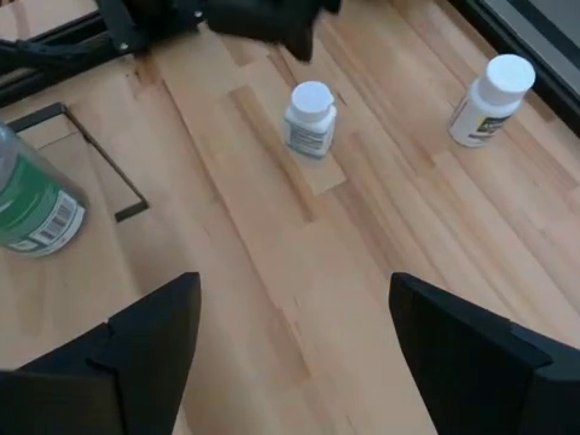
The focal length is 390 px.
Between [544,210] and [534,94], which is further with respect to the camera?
[534,94]

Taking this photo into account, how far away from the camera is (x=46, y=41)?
512 mm

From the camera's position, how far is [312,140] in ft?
1.386

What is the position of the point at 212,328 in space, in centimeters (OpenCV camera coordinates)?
(-7.9, 11.1, 38.8)

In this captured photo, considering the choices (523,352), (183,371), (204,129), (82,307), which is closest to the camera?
(523,352)

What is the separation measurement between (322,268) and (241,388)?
0.142 meters

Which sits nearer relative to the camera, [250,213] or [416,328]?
[416,328]

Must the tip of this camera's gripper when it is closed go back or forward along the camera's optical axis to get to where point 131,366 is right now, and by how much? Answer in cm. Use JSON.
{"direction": "back", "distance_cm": 4.8}

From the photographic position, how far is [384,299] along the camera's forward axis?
39.8 centimetres

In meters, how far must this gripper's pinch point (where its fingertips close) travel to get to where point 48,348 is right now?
0.217

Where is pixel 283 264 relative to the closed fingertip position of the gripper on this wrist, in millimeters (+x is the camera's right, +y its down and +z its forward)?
(-11, 30, 302)

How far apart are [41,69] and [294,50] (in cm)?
38.3

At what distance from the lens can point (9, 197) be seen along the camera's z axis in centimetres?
20.0

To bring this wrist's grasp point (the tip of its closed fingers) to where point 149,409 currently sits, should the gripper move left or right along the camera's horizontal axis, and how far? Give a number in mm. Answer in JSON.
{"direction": "left", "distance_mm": 29}

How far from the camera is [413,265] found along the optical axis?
41.1 centimetres

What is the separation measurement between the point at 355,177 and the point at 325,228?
0.072 meters

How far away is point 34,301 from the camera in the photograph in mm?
253

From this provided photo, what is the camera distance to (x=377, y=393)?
36.6cm

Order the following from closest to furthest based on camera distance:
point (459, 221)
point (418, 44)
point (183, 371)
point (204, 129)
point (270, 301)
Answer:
point (183, 371) < point (270, 301) < point (459, 221) < point (204, 129) < point (418, 44)

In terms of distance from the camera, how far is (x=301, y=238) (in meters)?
0.422

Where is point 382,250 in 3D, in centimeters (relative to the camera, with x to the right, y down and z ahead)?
(9.6, 3.5, 41.6)

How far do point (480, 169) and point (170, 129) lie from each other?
0.364m

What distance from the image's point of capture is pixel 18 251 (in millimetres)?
242

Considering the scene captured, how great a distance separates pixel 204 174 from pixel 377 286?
0.229 m

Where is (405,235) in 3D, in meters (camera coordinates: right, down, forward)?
(0.121, 0.019, 0.422)

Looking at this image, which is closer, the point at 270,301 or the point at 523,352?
the point at 523,352

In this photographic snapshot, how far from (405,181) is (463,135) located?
0.269 feet
